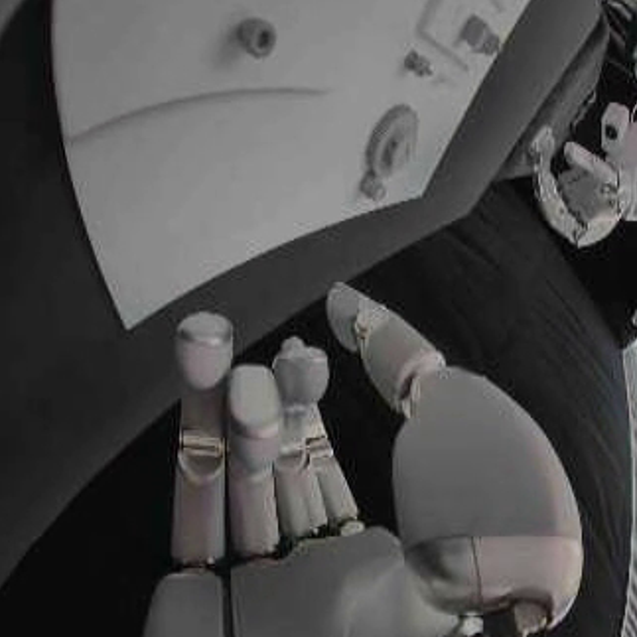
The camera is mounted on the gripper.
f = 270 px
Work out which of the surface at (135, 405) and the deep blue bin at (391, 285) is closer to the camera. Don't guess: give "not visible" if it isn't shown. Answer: not visible
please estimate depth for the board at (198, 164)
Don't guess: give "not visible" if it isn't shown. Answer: Roughly 13.4 cm from the viewpoint.
